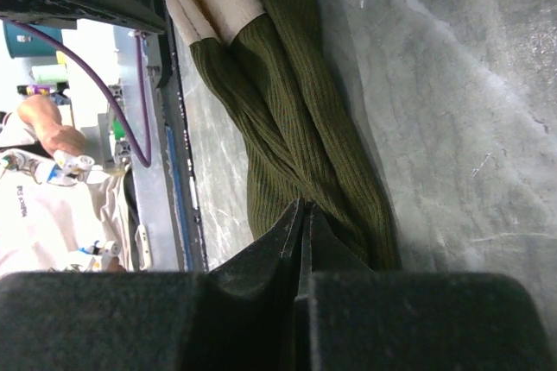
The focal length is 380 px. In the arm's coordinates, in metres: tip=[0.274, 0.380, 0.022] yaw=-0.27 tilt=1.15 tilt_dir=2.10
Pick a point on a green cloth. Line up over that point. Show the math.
Green cloth: at (265, 75)
Where the gripper would land: (326, 205)
Offset right in the image: about -0.005 m
Offset up in the image: about 0.052 m
Image right, in the arm's axes = (cos(yaw), sin(yaw)) = (cos(-0.27), sin(-0.27)) = (0.964, -0.267)
Image up, in the arm's axes = (-sin(yaw), cos(yaw)) = (0.267, 0.964)
Move = offset right * image right + offset up * image up = -0.005 * (0.964, -0.267) + 0.052 * (0.267, 0.964) = (0.009, 0.051) m
New position = tip + move = (0.274, 0.380) + (0.009, 0.051) = (0.283, 0.431) m
Distance to move = sqrt(0.009^2 + 0.051^2) = 0.052 m
Lined up before moving (within 0.02 m)? 0.052 >= 0.02, so no
